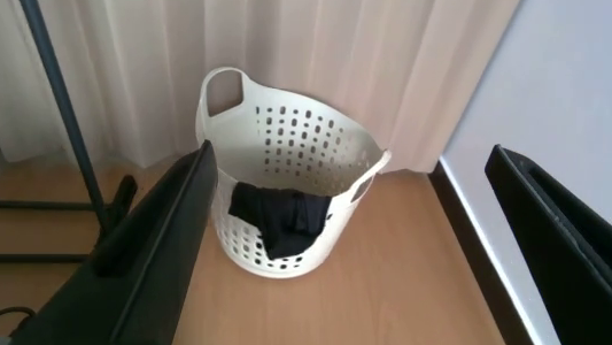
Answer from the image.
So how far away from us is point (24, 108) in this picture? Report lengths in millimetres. 1037 millimetres
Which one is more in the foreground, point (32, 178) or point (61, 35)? point (61, 35)
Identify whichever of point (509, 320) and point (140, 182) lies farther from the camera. point (140, 182)
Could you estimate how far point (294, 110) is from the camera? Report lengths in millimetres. 1034 millimetres
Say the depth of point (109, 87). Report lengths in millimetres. 1011 millimetres
